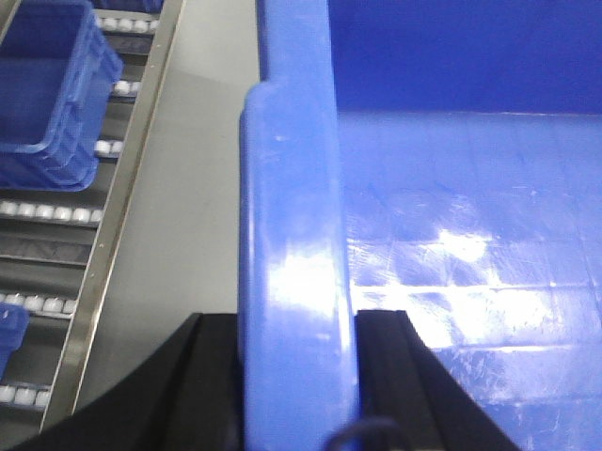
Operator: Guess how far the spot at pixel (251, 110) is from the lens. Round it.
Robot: About 10 cm from the camera.
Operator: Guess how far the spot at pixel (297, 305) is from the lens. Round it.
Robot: About 8 cm from the camera.
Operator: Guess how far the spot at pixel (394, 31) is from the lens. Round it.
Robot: About 24 cm from the camera.
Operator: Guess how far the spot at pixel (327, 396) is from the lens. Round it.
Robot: About 8 cm from the camera.
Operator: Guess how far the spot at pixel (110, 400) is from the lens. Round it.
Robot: About 7 cm from the camera.
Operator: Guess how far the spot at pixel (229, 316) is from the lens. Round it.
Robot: About 10 cm from the camera.
